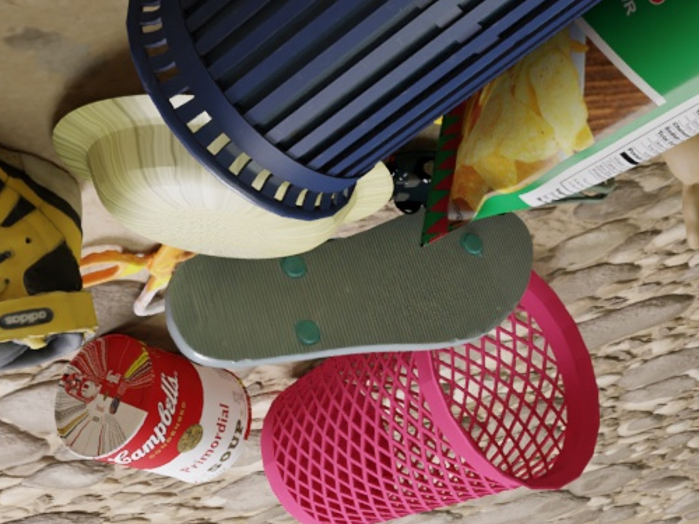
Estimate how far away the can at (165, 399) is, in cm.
92.9
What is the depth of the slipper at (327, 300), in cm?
84.2
